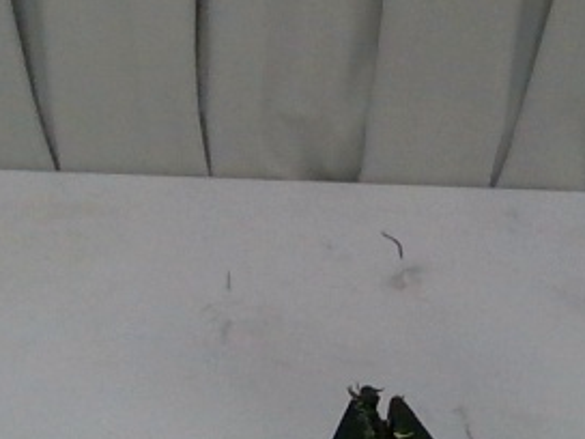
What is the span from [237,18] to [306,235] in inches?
6.37

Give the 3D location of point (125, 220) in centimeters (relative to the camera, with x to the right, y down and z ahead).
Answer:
(-12.3, 0.1, 63.4)

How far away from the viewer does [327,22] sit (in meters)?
0.598

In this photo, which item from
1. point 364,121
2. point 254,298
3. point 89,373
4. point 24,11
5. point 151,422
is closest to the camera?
point 151,422

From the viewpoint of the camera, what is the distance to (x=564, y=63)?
2.008 feet

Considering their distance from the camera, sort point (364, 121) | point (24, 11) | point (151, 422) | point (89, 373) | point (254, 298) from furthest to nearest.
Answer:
point (364, 121), point (24, 11), point (254, 298), point (89, 373), point (151, 422)

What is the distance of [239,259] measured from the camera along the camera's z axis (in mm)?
597

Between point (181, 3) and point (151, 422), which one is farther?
point (181, 3)

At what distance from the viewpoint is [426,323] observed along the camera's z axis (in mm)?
546

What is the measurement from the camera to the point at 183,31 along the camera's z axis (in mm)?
600

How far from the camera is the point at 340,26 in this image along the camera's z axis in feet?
1.970

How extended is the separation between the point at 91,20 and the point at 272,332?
25.2 cm

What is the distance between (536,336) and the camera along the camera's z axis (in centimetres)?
53.9

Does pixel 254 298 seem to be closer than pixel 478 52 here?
Yes

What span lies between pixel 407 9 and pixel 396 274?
0.181m

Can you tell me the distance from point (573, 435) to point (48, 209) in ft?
1.307

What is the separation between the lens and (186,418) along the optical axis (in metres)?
0.470

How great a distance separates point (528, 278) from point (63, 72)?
1.187 feet

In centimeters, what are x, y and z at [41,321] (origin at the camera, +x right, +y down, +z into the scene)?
(-15.6, 6.4, 53.5)

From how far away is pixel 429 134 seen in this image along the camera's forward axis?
25.69 inches

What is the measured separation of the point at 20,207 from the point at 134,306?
0.153m

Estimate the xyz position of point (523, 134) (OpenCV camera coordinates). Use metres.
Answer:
(0.176, -0.065, 0.654)

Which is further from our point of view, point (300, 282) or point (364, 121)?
point (364, 121)
